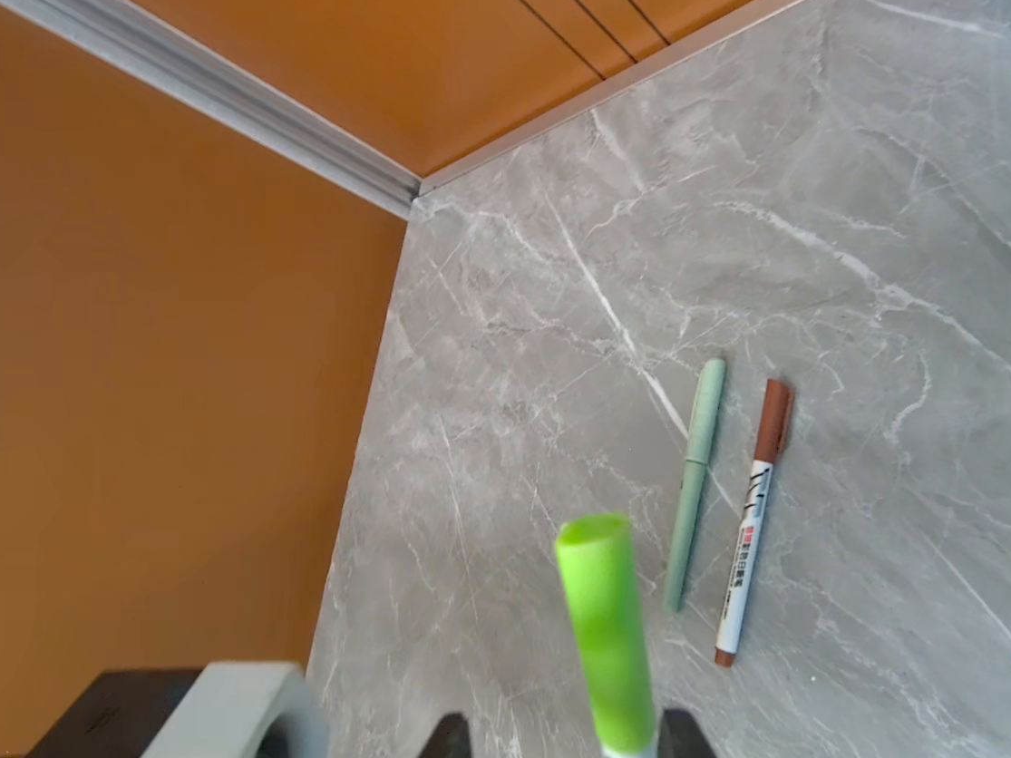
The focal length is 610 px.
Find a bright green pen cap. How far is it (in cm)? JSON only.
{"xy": [594, 548], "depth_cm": 9.2}
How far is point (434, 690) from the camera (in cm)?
48.2
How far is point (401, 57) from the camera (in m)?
0.58
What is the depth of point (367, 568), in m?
0.60
